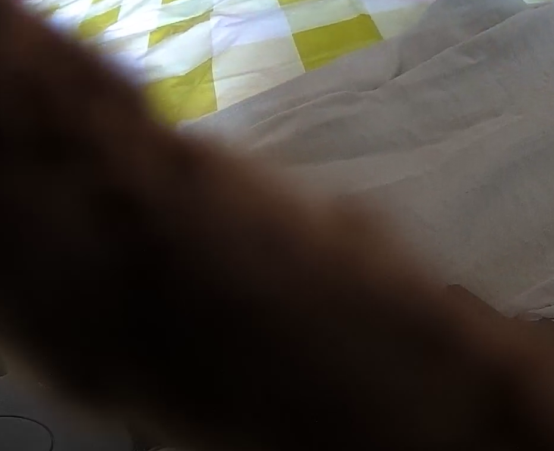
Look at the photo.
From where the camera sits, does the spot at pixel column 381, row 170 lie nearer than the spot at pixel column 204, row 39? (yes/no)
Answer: yes
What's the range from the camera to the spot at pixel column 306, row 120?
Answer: Approximately 194 millimetres.
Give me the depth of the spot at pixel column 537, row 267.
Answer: That's 126 millimetres.
